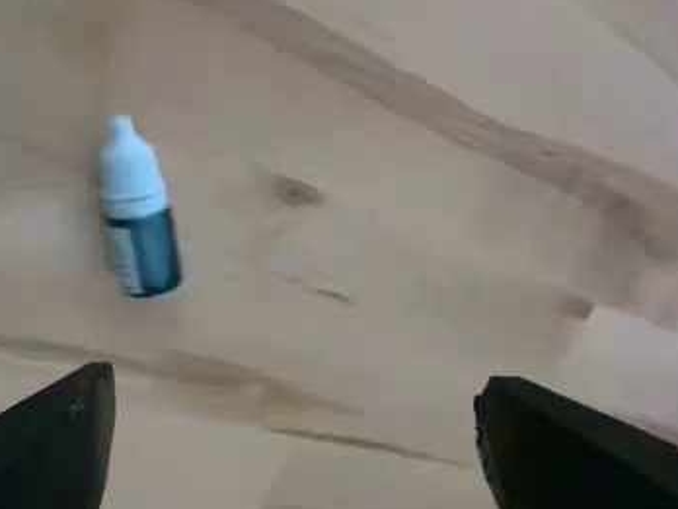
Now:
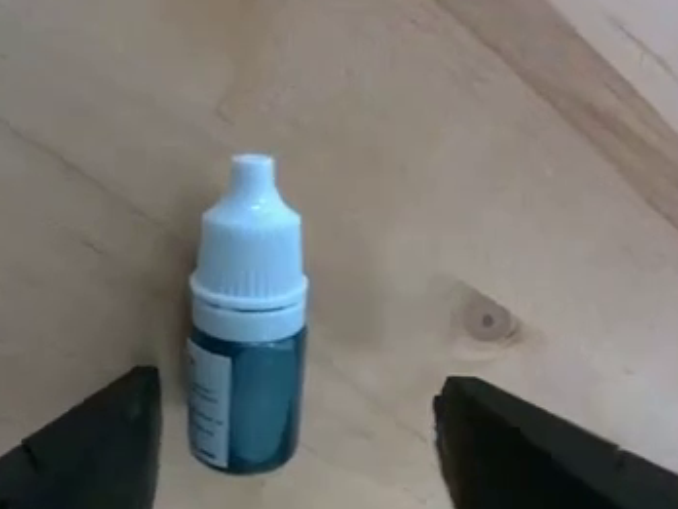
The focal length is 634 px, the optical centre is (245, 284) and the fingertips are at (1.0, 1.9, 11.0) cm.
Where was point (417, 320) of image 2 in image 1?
[244, 197]
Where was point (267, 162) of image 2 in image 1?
[128, 119]
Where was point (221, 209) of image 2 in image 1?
[105, 149]
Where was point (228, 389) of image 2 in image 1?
[132, 247]
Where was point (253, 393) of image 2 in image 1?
[147, 248]
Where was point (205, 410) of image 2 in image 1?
[121, 262]
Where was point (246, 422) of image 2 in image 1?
[147, 266]
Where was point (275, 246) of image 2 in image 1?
[140, 165]
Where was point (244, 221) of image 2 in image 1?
[120, 154]
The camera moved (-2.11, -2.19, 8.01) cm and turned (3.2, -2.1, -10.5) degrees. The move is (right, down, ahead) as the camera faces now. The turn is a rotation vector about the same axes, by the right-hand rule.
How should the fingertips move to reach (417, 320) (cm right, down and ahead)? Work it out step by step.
Match in image 1: (244, 197)
Lens distortion: small
With the camera's turn undone = (244, 197) rotated by (-3.2, 2.1, 10.5) degrees = (280, 236)
Shift in x = 280 - 417 = -137 px
Pixels from centre = 280 - 245 = 35 px
Depth = (focal length * move right - pixels from centre * move ahead) / shift = (634 * (-2.11) - 35 * 8.01) / (-137) = (-1337.74 - 280.35) / (-137) = -1618.09 / (-137) = 11.8 cm
Right of the camera = (x - centre x) * depth / focal length = (417 - 245) * 11.8 / 634 = 3.2 cm
Down from the camera = (y - centre y) * depth / focal length = (320 - 284) * 11.8 / 634 = 0.7 cm
Offset = (right, down, depth) - fingertips = (3.2, 0.7, 11.8) - (1.0, 1.9, 11.0) = (2.2, -1.2, 0.8) cm
Is that point where the fingertips would close? maybe
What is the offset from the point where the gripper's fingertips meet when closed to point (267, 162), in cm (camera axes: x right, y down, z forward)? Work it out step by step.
Match in image 1: (128, 119)
Lens distortion: small
With the camera's turn undone = (128, 119) rotated by (-3.2, 2.1, 10.5) degrees = (181, 141)
Shift in x = 181 - 267 = -86 px
Pixels from centre = 181 - 245 = -64 px
Depth = (focal length * move right - pixels from centre * move ahead) / shift = (634 * (-2.11) - (-64) * 8.01) / (-86) = (-1337.74 - (-512.64)) / (-86) = -825.1 / (-86) = 9.6 cm
Right of the camera = (x - centre x) * depth / focal length = (267 - 245) * 9.6 / 634 = 0.3 cm
Down from the camera = (y - centre y) * depth / focal length = (162 - 284) * 9.6 / 634 = -1.8 cm
Offset = (right, down, depth) - fingertips = (0.3, -1.8, 9.6) - (1.0, 1.9, 11.0) = (-0.7, -3.7, -1.4) cm
Is that point where the fingertips would close? no
